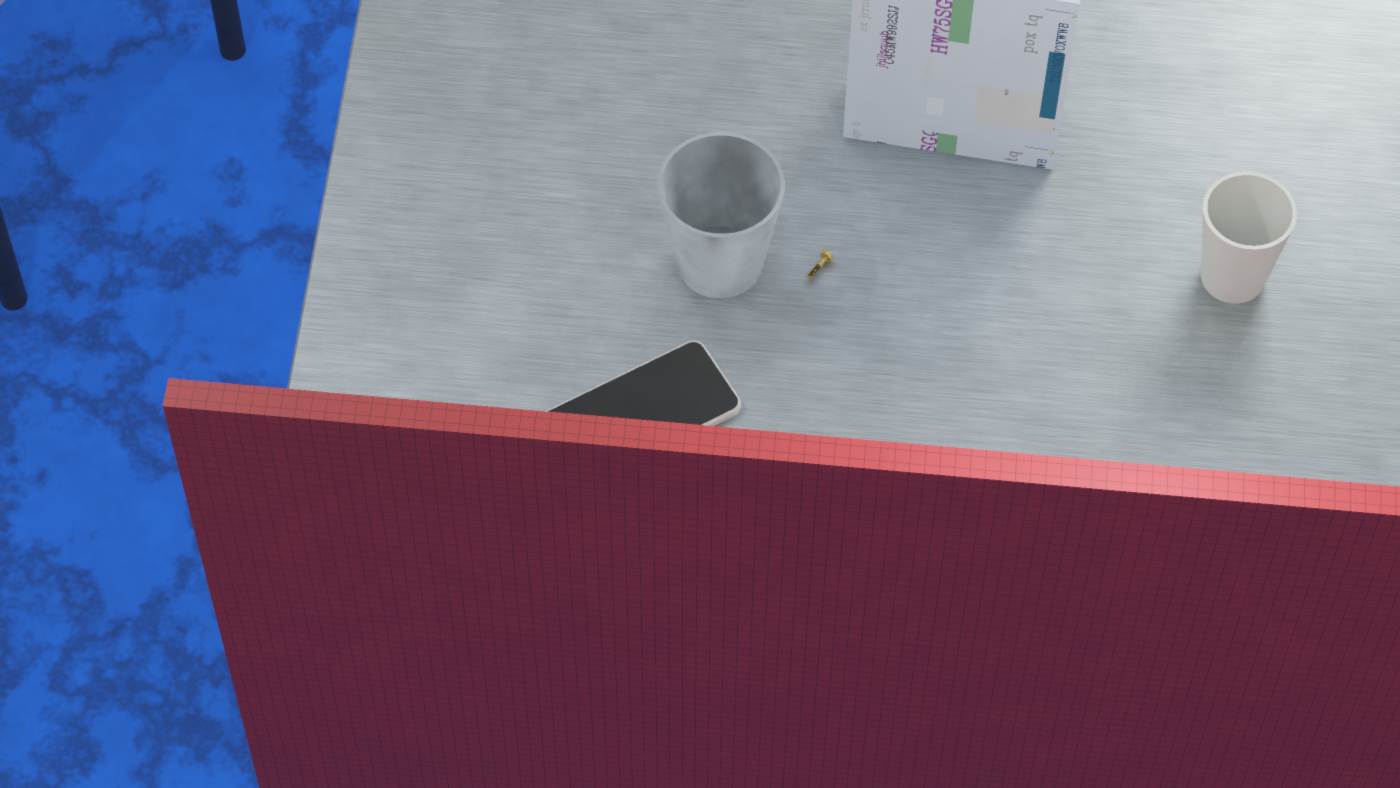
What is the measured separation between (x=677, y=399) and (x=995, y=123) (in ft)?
1.051

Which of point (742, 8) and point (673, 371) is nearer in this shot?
point (673, 371)

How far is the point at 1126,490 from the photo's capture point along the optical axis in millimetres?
2062

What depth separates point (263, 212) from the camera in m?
3.616

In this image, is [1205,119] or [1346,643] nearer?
[1346,643]

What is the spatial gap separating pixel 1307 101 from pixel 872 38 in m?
0.363

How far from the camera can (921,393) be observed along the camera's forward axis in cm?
247.5

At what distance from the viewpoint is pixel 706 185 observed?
2506 millimetres

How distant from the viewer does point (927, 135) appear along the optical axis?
256.7 centimetres

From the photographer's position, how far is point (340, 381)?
2.477 meters

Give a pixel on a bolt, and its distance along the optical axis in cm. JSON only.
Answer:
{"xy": [825, 258], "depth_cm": 252.6}

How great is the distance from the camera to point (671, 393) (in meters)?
2.464

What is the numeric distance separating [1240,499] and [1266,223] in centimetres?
48.4

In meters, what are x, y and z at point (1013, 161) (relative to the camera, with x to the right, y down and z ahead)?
(0.235, -0.174, 2.575)

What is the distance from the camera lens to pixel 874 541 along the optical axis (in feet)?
7.042

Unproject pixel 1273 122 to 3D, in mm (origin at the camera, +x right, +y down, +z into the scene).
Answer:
(434, -206, 2599)

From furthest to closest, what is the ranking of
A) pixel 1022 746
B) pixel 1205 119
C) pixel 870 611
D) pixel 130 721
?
pixel 130 721 > pixel 1205 119 > pixel 1022 746 > pixel 870 611

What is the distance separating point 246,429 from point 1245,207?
796mm
